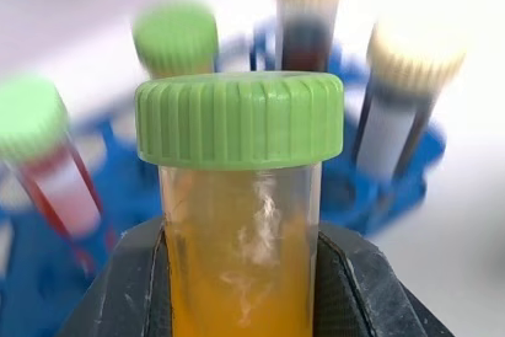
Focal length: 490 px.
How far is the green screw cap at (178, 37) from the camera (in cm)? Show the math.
True size ~ 3.3 cm
Endpoints: (135, 48), (216, 28)
Size in the image = sqrt((216 - 135)**2 + (48 - 28)**2) = 83 px
Distance from the camera = focal length * true size / size in the image = 490 * 3.3 / 83 = 19.5 cm
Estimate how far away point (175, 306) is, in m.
0.089
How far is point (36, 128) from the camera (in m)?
0.171
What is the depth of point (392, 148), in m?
0.219
